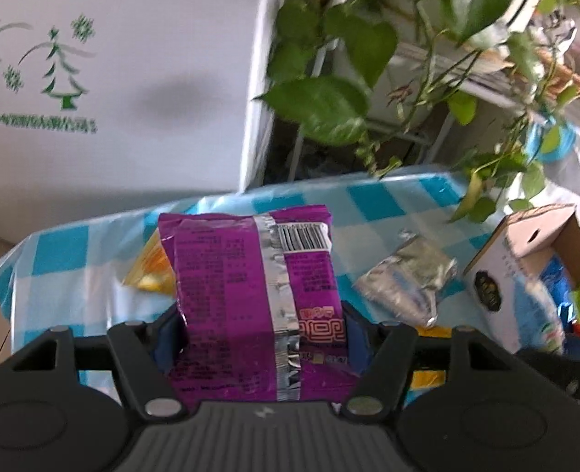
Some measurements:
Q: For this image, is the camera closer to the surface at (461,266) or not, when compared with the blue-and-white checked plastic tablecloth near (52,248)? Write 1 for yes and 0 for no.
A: 0
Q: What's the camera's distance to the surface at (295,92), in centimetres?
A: 20.2 cm
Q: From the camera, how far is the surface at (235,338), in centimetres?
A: 11.5 cm
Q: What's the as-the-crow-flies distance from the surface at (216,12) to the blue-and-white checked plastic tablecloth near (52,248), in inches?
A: 9.7 in
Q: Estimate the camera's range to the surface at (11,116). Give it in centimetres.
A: 27.5 cm
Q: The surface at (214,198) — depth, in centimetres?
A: 32.7 cm
